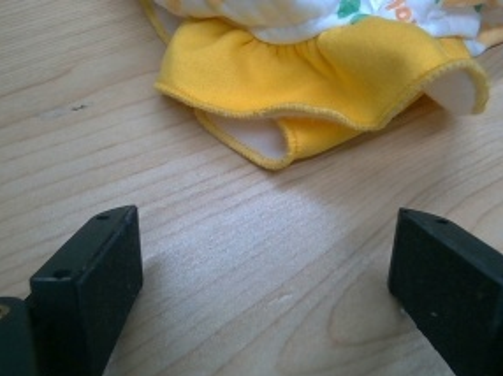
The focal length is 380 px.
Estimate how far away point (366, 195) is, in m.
0.12
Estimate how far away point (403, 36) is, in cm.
9.7
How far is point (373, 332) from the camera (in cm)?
9.8
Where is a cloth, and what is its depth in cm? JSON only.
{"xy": [296, 72], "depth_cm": 12.3}
